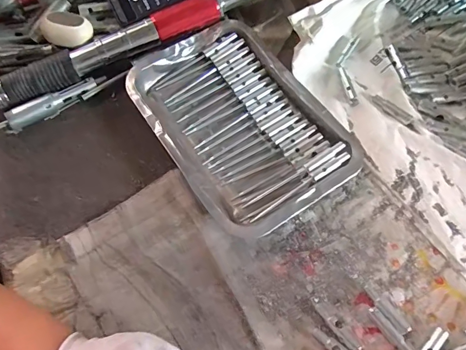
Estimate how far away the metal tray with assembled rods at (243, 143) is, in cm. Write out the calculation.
Edges: (187, 38), (304, 211)
Real span ≈ 24.6 cm
Span in the image = √((304 - 187)² + (211 - 38)²) = 209 px
Focal length ≈ 390 px
Depth = focal length × real span / span in the image = 390 × 24.6 / 209 = 45.9 cm
